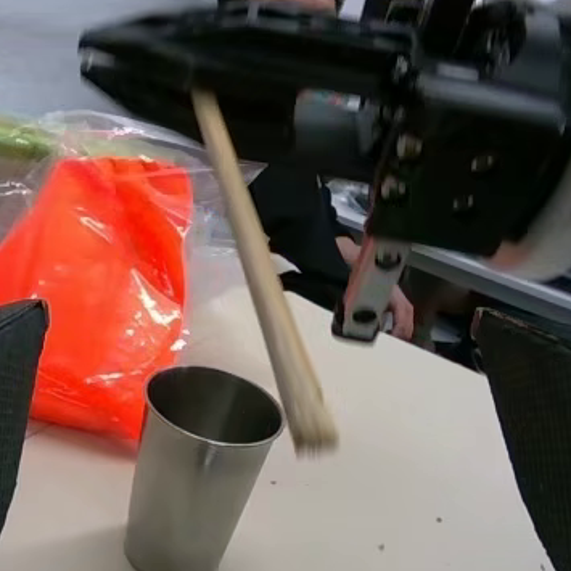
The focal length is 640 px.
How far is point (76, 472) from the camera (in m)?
0.337
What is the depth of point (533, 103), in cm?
12.4
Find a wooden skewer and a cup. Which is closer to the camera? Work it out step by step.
Wooden skewer: pixel (259, 277), depth: about 10.2 cm
Cup: pixel (195, 468), depth: about 25.3 cm
Depths: 10.2 < 25.3
Closer: wooden skewer
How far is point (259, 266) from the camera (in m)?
0.104
